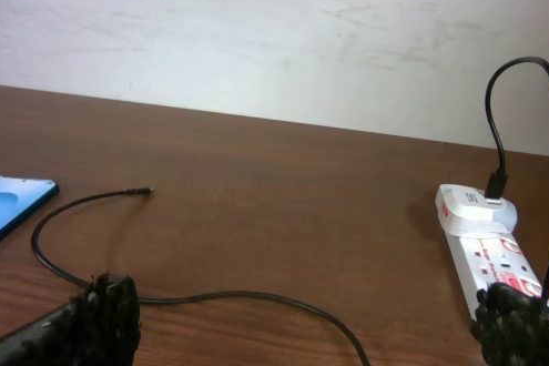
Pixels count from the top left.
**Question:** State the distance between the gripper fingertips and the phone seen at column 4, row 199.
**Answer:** 41.1 centimetres.

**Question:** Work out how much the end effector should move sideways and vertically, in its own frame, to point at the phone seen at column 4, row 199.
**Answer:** Left: 31.5 centimetres, then down: 11.0 centimetres.

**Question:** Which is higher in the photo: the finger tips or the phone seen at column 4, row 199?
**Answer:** The phone seen at column 4, row 199.

